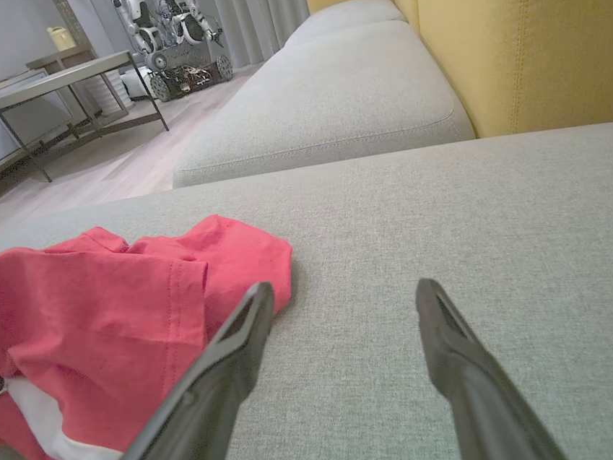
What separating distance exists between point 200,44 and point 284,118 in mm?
3038

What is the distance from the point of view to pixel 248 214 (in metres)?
0.363

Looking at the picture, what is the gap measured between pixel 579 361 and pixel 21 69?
3.623 metres

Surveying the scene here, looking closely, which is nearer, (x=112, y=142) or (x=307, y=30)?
(x=307, y=30)

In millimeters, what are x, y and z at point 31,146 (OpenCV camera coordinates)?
(-1709, -512, 2382)

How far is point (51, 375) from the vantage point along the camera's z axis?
0.173m

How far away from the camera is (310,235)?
11.87 inches

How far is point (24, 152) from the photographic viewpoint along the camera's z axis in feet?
7.859

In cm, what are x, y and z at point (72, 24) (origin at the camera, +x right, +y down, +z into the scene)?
(-184.3, -162.2, 306.0)

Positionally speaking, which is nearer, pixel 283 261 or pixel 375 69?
pixel 283 261

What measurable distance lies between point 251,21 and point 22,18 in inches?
69.70

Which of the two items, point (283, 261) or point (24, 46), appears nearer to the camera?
point (283, 261)

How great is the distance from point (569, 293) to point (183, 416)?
0.214 metres

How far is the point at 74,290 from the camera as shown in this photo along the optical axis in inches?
7.32

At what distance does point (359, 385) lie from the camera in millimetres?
182

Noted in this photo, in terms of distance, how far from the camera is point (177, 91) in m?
3.227

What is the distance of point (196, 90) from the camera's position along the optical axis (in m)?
3.268
